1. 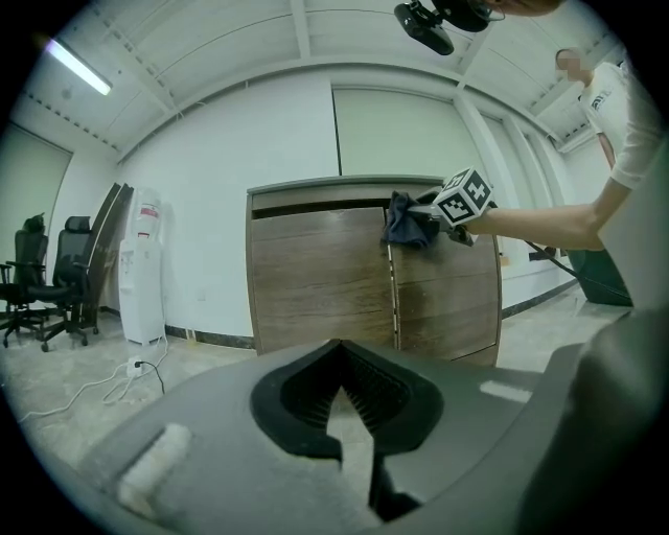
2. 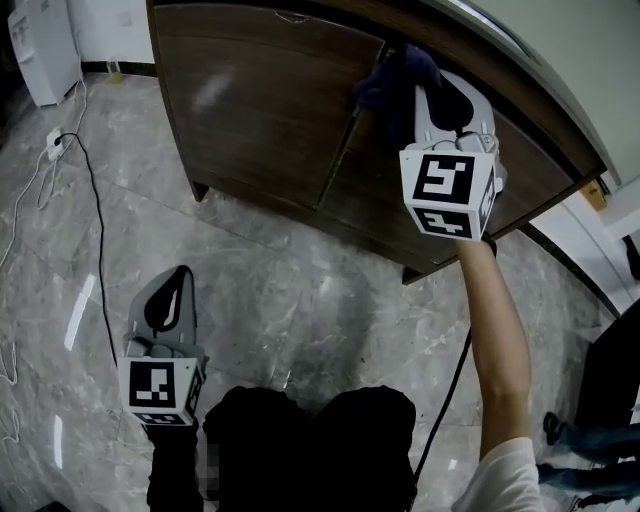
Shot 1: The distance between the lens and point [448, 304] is 36.9 centimeters.
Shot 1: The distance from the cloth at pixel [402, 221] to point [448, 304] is 25.8 centimeters.
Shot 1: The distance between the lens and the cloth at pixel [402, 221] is 36.8 centimeters.
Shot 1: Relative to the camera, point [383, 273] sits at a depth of 38.3 centimeters.
